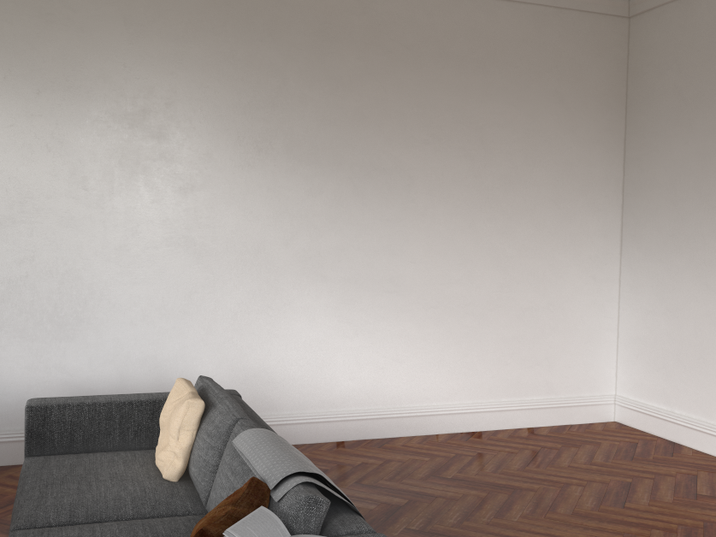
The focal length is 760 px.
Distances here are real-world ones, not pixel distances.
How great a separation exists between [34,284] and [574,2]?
4994mm

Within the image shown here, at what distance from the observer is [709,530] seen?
4381 mm

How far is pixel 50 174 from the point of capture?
5.21 metres

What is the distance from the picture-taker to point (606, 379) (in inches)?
275

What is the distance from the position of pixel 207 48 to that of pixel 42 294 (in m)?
2.13

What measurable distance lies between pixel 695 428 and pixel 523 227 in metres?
2.10

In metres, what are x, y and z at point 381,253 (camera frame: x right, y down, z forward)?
(0.19, -0.12, 6.13)

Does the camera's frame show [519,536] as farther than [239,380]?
No

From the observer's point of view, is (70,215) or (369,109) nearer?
(70,215)

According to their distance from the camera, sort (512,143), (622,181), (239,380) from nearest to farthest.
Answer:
(239,380) < (512,143) < (622,181)

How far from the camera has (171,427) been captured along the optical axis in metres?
3.85

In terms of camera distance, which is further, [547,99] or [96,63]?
[547,99]

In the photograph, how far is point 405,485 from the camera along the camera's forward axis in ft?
16.5

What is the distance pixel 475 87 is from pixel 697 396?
3.07 m

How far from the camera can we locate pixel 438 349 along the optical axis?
250 inches

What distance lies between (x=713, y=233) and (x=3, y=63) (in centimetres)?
536

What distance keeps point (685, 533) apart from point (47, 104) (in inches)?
191

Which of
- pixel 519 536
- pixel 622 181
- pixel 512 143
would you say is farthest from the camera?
pixel 622 181

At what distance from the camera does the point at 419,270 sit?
6.25 m

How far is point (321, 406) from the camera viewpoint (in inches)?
236

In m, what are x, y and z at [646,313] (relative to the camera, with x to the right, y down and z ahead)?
(2.50, 0.39, 6.66)

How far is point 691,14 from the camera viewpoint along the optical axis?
20.3 ft

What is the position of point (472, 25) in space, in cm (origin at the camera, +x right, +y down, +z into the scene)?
(95, -202, 632)
